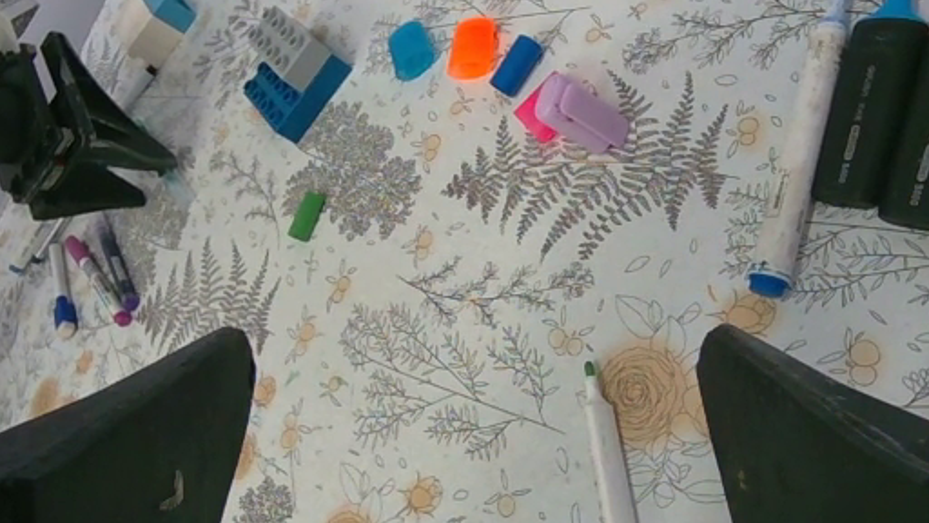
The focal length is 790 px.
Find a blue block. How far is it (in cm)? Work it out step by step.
Location: (512, 73)
Edge pixels: (501, 90), (533, 41)
Size in pixels = sqrt((533 - 501)^2 + (90 - 41)^2) = 59 px
True size: about 3.1 cm
Depth = focal length * true size / size in pixels = 790 * 3.1 / 59 = 41.5 cm
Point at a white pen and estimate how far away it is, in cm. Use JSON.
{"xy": [773, 264], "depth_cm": 29.8}
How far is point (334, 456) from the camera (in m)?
0.414
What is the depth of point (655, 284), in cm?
33.9
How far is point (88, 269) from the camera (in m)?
0.630
